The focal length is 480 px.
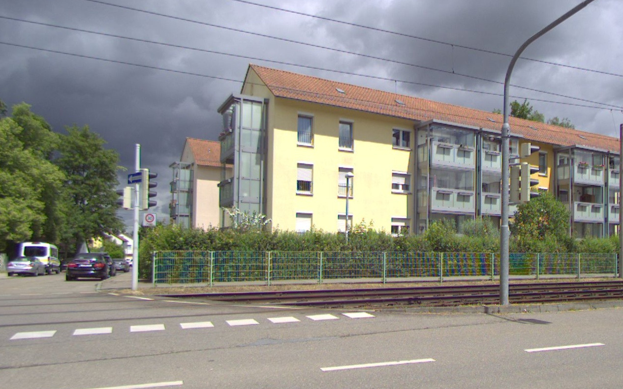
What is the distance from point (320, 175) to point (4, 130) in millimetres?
34935

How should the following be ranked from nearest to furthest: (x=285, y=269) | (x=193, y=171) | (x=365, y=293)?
(x=365, y=293)
(x=285, y=269)
(x=193, y=171)

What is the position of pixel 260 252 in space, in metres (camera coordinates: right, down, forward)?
(-1.88, 2.09, 18.18)

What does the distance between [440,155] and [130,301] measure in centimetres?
2167

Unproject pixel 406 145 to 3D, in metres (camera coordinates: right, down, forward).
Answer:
(5.93, -2.90, 30.01)

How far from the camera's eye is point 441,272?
21.0 m

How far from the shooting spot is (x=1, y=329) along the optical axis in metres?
7.67

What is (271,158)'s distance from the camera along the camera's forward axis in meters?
26.3

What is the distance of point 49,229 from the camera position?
56.3 m

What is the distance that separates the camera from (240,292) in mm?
14006

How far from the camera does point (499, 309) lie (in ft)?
31.8

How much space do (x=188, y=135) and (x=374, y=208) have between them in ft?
121

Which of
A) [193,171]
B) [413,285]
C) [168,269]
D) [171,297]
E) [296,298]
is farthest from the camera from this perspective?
[193,171]

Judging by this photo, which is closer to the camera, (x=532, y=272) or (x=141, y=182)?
(x=141, y=182)

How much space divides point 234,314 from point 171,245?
372 inches

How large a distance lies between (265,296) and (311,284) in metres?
3.32

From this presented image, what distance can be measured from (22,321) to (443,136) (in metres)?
24.4

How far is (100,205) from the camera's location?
226ft

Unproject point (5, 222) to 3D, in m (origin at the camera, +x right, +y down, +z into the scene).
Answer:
(-25.94, 2.42, 44.30)

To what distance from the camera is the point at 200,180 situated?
5505cm

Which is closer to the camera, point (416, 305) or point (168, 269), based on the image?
point (416, 305)

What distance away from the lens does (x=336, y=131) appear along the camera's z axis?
92.2 feet

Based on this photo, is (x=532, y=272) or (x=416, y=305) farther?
(x=532, y=272)
